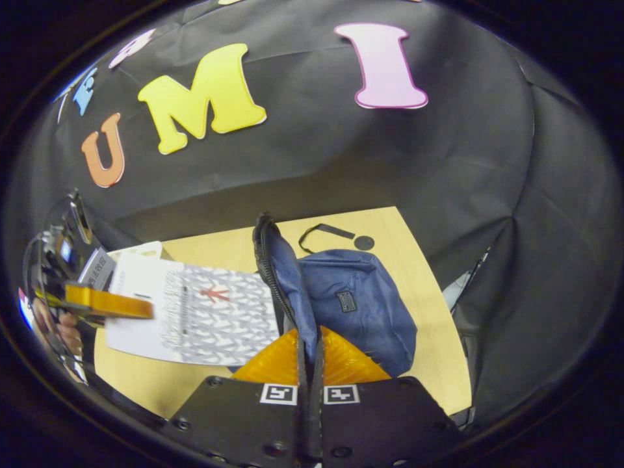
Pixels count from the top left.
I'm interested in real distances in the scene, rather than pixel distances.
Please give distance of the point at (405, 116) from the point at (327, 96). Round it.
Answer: 20 cm
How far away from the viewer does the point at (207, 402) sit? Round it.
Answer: 5 cm
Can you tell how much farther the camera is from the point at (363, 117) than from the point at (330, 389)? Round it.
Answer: 37 cm
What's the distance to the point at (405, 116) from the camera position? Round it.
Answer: 42 cm
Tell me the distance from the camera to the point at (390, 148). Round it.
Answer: 50 cm
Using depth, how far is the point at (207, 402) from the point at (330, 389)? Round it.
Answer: 5 cm
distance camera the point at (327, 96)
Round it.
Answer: 40 cm
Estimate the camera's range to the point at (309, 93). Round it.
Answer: 40 cm
